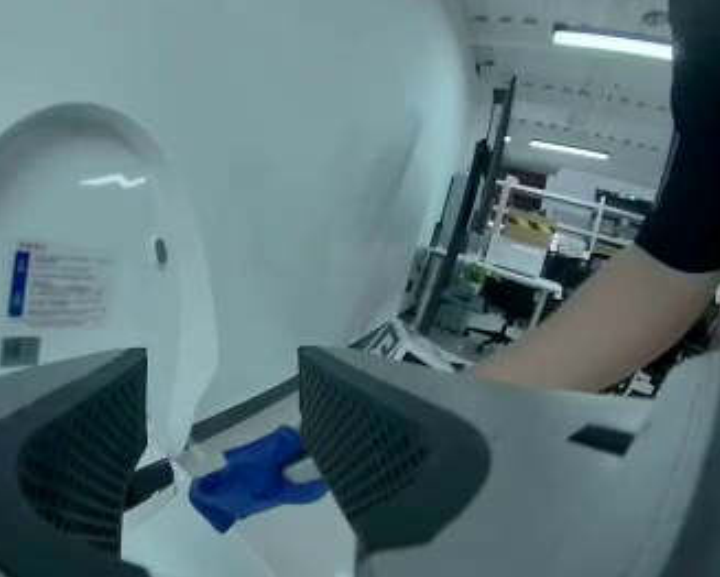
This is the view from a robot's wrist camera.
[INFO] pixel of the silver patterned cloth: No silver patterned cloth visible
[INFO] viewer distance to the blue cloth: 34.3 cm
